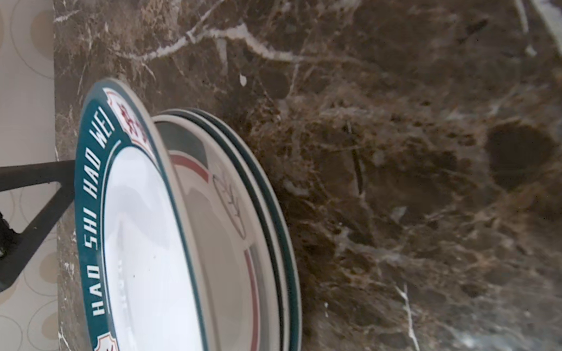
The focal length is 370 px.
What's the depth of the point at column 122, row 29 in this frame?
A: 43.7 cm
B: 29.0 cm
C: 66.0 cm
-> B
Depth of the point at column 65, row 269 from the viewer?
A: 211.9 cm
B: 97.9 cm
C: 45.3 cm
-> C
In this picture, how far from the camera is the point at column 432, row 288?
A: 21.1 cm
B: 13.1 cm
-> B
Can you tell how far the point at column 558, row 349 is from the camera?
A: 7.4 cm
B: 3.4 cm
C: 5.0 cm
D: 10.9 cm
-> D
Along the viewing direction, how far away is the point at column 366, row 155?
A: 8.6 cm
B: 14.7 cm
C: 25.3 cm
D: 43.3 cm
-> B
